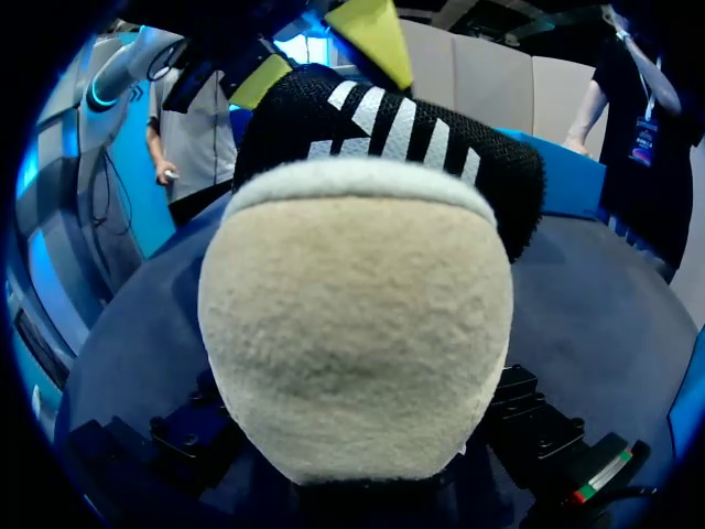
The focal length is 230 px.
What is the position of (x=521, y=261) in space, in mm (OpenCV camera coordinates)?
(172, -10, 219)

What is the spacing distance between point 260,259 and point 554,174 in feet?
1.579

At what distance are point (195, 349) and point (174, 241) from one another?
297 millimetres

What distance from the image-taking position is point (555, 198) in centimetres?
32.6

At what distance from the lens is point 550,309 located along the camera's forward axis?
0.519ft

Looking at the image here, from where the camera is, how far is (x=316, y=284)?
1.53 inches

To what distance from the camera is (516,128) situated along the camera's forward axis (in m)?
1.535

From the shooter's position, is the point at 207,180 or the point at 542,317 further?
the point at 207,180

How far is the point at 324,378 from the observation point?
4.0 cm

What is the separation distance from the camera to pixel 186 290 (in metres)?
0.199

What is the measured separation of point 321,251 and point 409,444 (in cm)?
5.0

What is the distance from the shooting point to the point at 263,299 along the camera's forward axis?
0.128 feet

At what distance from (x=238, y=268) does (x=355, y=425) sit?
0.135ft

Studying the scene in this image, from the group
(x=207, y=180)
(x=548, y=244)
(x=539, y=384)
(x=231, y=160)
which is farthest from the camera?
(x=231, y=160)

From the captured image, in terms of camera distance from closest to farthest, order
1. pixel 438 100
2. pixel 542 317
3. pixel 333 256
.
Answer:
pixel 333 256
pixel 542 317
pixel 438 100

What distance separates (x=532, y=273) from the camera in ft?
0.656

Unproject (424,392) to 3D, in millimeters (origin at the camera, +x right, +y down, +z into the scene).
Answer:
(12, 26, 43)

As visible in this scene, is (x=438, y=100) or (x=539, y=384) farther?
(x=438, y=100)

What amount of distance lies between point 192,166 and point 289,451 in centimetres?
102.5

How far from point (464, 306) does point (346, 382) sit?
27 mm

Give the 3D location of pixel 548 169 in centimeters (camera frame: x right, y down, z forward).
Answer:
(32.4, -18.3, 29.3)

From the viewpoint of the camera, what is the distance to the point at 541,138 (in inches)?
57.83

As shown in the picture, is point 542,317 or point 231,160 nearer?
point 542,317
